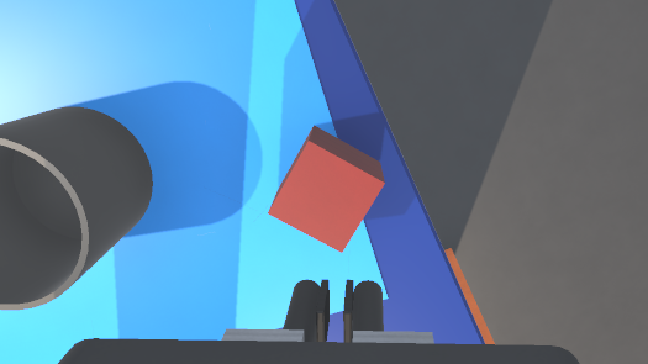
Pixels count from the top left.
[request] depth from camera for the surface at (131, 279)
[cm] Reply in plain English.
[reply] About 34.1cm from the camera.
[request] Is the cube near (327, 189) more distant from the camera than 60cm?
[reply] no
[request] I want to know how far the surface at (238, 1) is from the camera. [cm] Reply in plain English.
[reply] 29.4cm from the camera.
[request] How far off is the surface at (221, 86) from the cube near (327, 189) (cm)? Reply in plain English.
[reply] I get 8.6cm.
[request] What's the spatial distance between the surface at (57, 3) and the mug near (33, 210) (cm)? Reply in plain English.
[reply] It's about 11.7cm.
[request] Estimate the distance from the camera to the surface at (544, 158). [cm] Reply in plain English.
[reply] Looks like 107.5cm.
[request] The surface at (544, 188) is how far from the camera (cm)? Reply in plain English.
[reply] Its depth is about 109.2cm.
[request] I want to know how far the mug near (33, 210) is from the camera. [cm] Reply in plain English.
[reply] The camera is 32.7cm from the mug near (33, 210).
